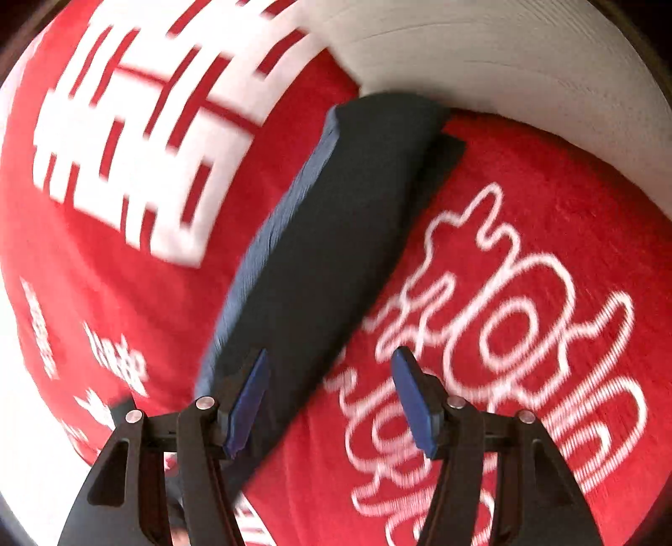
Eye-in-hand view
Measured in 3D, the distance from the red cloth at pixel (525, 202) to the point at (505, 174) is 2.1 centimeters.
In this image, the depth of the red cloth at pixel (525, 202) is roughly 9.9 centimeters.
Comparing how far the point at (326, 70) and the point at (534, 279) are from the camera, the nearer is the point at (534, 279).
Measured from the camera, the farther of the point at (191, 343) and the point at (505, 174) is the point at (191, 343).
